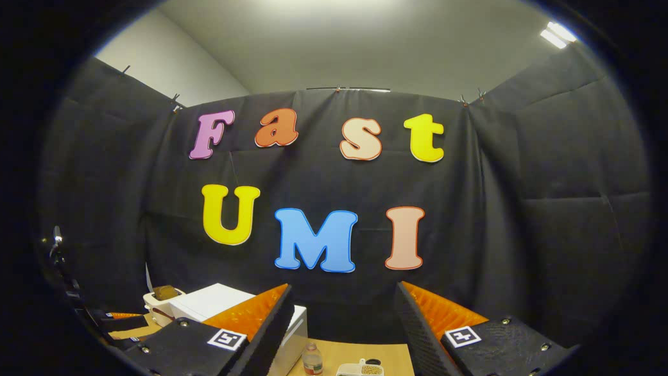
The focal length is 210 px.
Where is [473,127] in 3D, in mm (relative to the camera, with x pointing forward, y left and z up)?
(856, -724, 380)

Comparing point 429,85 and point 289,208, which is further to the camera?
point 429,85

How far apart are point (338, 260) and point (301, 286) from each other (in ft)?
0.652

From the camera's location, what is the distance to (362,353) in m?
0.516

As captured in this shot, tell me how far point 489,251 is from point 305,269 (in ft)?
2.541

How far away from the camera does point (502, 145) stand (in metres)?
0.661

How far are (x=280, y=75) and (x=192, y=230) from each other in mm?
2447

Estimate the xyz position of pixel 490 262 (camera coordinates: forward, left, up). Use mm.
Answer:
(615, -652, -338)

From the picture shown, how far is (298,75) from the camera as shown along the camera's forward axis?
231.0cm

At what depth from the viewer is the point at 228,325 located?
2.84 inches

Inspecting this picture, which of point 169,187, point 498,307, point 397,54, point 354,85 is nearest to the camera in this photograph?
point 498,307

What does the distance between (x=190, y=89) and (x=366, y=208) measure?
7.438ft

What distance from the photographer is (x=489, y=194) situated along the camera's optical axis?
0.720 metres

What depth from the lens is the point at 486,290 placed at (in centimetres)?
57.4

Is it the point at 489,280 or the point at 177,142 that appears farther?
the point at 177,142

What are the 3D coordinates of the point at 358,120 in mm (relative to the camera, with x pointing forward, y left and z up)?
(900, -110, 358)

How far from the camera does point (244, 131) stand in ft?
3.020

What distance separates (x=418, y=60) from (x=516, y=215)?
7.086 ft

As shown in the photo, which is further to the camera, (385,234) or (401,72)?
(401,72)

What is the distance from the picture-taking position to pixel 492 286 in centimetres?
56.0

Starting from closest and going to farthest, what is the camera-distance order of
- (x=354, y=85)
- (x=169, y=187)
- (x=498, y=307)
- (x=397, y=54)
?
(x=498, y=307), (x=169, y=187), (x=397, y=54), (x=354, y=85)

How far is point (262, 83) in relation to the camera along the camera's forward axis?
2.448m

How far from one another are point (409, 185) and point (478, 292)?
2.070 feet
